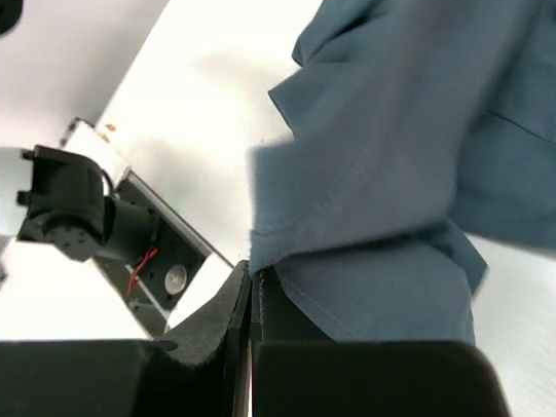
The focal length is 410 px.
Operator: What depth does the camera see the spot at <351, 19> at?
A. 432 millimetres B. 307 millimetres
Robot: B
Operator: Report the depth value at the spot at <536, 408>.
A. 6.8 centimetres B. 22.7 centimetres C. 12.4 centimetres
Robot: B
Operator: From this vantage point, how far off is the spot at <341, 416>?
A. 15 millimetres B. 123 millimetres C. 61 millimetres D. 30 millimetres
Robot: D
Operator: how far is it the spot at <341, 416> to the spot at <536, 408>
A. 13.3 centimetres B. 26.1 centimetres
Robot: B
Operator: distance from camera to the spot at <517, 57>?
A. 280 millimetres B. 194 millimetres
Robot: A
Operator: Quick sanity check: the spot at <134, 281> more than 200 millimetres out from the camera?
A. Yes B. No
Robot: A
